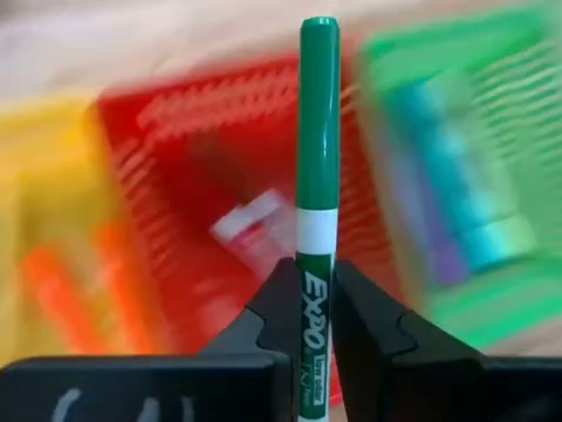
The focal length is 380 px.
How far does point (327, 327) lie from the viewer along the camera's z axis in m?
0.094

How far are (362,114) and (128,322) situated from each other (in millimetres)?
168

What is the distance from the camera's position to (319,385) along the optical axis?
0.095 metres

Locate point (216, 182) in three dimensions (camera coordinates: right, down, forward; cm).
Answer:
(-3.5, -1.5, 20.4)

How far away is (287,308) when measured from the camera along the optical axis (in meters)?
0.074

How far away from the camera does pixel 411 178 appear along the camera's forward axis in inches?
8.46

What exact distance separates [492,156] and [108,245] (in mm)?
224

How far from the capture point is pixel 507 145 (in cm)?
22.7

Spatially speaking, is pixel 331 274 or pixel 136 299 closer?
pixel 331 274

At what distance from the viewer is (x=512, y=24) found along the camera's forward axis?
0.182 metres

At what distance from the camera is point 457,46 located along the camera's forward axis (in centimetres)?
18.7

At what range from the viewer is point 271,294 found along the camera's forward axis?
0.265ft

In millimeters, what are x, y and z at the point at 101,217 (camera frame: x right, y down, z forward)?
(-93, 3, 196)

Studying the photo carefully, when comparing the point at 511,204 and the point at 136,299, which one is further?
the point at 511,204

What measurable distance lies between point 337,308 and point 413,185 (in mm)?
149

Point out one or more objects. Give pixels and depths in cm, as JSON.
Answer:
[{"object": "green marker", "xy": [316, 164], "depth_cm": 9.1}]

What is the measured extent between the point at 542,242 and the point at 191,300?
0.209 metres

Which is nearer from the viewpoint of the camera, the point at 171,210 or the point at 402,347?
the point at 402,347
